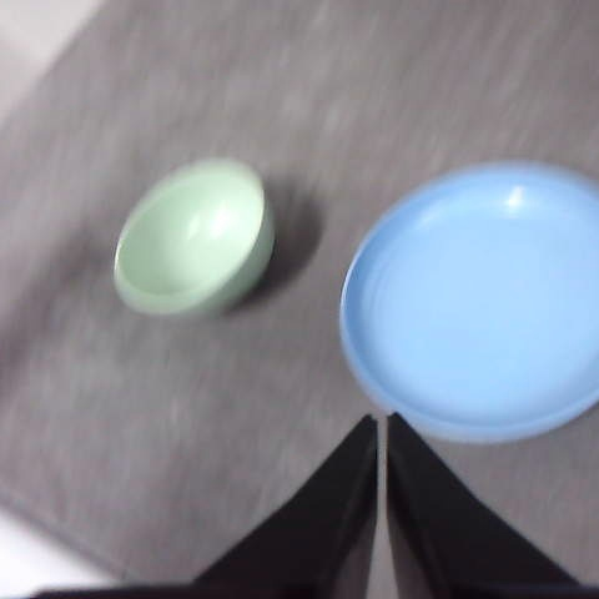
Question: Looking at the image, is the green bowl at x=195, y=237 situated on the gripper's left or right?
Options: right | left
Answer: left

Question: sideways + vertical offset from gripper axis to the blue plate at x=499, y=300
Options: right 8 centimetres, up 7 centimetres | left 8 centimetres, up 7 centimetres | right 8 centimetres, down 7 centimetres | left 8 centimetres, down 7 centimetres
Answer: right 8 centimetres, down 7 centimetres

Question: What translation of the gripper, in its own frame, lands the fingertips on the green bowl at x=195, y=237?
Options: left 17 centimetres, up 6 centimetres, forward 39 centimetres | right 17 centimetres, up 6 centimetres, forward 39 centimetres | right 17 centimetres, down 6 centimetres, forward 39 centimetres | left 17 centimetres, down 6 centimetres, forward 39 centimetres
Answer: left 17 centimetres, down 6 centimetres, forward 39 centimetres

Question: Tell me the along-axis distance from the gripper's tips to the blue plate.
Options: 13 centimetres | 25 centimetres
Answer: 25 centimetres

